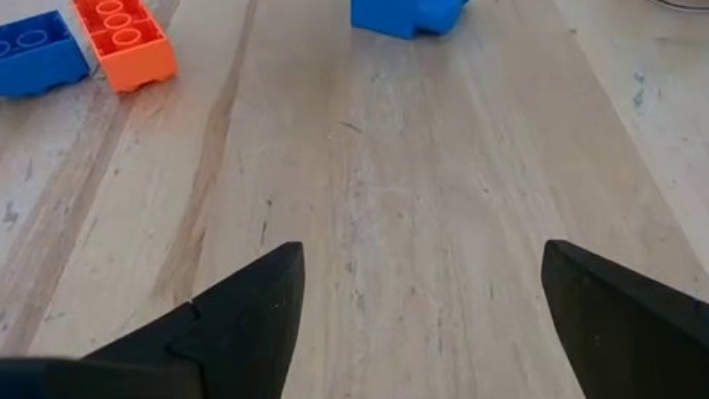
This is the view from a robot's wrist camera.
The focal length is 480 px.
Could you estimate how far the spot at x=569, y=205 is from the camera in m? No need to be exact. Just the number.
0.19
Could you estimate how far the spot at x=327, y=168 is from the camera in m? No need to be exact. Just the number.
0.20
Could you estimate how far the spot at x=293, y=12 is from the camera in m? No need to be exact. Just the number.
0.28
Could you estimate how far the spot at x=218, y=298 is from the camera in m? No need to be exact. Just the number.
0.08
Could you estimate how far the spot at x=296, y=311 is from the camera in m? No need to be exact. Just the number.
0.10
Could you estimate how far the spot at x=8, y=102 is from the camera in m? No need to be exact. Just the number.
0.23
Determine the distance from the spot at x=327, y=168 to the spot at x=8, y=102. Use m. No need to be exact. Just the number.
0.16
